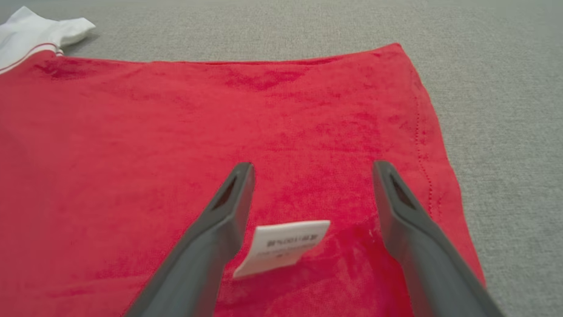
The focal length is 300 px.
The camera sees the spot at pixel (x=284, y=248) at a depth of 4.1 in.
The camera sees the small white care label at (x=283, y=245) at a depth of 4.0 in.
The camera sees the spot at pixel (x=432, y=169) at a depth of 6.1 in.
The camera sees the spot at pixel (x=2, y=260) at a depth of 5.4 in.
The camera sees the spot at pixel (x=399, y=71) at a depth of 7.3 in.
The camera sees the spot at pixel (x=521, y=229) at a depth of 5.4 in.
